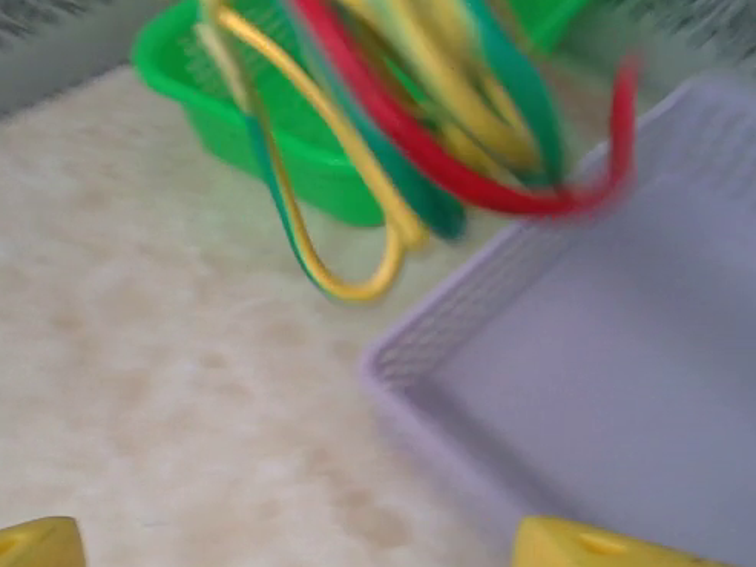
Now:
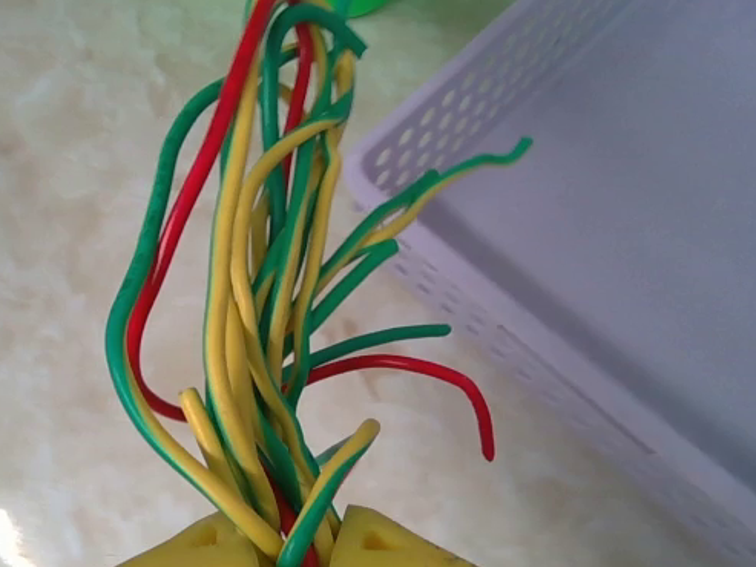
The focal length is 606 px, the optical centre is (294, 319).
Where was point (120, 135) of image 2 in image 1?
[167, 317]
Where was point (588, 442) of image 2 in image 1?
out of view
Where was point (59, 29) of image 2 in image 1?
[123, 227]
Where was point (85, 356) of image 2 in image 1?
[121, 514]
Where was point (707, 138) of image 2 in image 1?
[676, 336]
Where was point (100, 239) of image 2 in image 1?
[143, 408]
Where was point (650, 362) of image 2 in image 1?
[638, 542]
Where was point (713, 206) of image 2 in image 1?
[686, 397]
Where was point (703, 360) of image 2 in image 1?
[687, 542]
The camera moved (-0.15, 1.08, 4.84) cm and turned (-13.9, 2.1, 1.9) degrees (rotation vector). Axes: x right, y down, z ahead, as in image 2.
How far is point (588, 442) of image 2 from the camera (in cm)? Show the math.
Match in image 1: out of view, so can't triangulate
Estimated depth ≈ 27.8 cm
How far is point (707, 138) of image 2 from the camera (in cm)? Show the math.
Match in image 1: (676, 336)
Lens distortion: small
With the camera's turn undone = (676, 336) rotated by (13.9, -2.1, -1.9) degrees = (653, 176)
Parallax in x = 653 - 707 = -54 px
Pixels from centre = 653 - 294 = 359 px
Depth = (focal length · move right - pixels from centre · move ahead) / parallax = (606 · (-0.15) - 359 · 4.84) / (-54) = (-90.9 - 1737.56) / (-54) = -1828.46 / (-54) = 33.9 cm
